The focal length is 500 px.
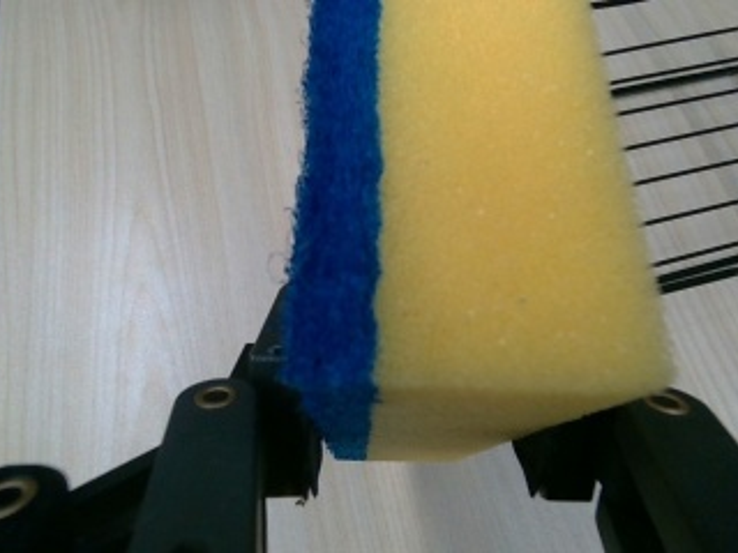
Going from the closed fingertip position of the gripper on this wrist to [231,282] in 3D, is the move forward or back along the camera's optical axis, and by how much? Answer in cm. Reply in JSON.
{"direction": "forward", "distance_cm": 11.1}

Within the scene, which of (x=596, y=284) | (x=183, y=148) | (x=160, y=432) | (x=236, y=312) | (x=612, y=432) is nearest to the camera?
(x=596, y=284)

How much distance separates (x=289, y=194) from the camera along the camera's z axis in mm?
243

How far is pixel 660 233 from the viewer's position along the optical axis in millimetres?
242

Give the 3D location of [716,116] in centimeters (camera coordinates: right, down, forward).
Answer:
(18.6, -8.6, 27.1)

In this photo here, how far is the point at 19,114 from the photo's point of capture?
0.254 metres

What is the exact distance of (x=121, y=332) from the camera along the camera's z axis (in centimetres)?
21.2

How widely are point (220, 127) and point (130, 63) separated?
0.069m

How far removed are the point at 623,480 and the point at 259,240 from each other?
19.1cm

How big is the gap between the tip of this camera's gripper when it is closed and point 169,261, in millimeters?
150

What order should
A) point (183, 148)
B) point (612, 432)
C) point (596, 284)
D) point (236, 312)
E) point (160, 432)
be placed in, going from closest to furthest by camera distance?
point (596, 284)
point (612, 432)
point (160, 432)
point (236, 312)
point (183, 148)

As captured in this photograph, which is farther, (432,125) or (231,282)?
(231,282)

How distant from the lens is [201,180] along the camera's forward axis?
9.58 inches

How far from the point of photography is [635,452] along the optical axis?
64mm

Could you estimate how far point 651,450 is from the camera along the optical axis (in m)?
0.061

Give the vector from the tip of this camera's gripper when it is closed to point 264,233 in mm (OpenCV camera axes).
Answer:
(-56, -26, 121)

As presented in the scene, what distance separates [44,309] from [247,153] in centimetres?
11.7

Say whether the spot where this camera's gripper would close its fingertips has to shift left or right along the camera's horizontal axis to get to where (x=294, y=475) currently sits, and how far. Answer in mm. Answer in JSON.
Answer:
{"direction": "left", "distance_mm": 18}

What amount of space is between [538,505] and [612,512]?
14.1 cm

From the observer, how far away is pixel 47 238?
0.746 ft

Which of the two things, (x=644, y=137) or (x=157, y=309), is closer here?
(x=157, y=309)

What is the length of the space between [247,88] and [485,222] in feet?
0.823

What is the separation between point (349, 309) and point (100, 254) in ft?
0.712

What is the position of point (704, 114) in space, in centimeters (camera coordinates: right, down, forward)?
(18.1, -8.8, 27.2)

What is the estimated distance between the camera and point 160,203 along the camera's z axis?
0.779 ft

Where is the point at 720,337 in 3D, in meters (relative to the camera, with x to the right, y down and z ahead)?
(0.155, 0.027, 0.223)

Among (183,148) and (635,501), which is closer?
(635,501)
